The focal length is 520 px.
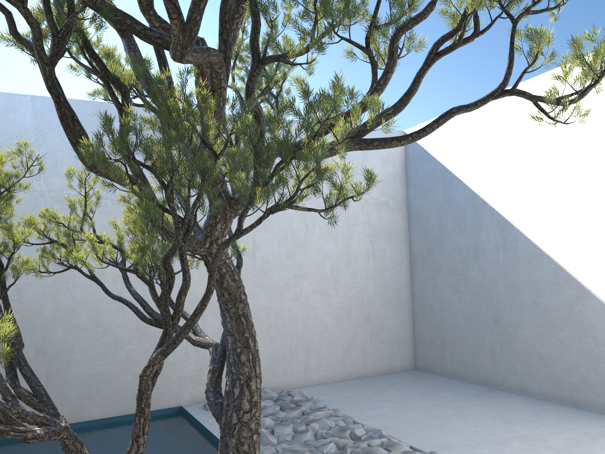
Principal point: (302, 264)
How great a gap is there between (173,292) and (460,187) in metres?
3.01

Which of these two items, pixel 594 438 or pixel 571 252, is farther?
pixel 571 252

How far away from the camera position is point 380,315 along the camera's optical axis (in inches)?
230

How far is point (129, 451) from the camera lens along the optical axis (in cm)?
175

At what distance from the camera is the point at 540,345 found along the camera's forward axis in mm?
4494

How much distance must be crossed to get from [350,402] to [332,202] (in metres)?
3.63

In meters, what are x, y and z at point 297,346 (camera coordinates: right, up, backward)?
(-0.05, -0.84, -5.36)

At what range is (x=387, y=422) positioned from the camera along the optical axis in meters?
4.01

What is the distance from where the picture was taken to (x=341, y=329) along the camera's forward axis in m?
5.61

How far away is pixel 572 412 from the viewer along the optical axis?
160 inches

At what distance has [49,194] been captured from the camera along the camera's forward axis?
4375 mm

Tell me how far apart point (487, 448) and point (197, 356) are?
2.68m

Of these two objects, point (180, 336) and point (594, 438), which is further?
point (594, 438)

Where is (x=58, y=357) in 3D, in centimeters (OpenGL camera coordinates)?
(-204, -77, -437)

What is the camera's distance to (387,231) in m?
5.91

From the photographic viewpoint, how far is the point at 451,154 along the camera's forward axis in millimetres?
5376

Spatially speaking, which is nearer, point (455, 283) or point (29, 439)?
point (29, 439)

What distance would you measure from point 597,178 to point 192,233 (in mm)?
3257

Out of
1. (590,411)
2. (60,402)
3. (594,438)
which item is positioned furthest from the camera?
(60,402)

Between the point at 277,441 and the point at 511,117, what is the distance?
343 cm

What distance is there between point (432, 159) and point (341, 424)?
10.1 feet

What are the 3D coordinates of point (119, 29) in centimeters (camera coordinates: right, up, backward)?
(-65, 83, -185)

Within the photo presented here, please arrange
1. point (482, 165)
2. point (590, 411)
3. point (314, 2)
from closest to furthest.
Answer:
point (314, 2), point (590, 411), point (482, 165)
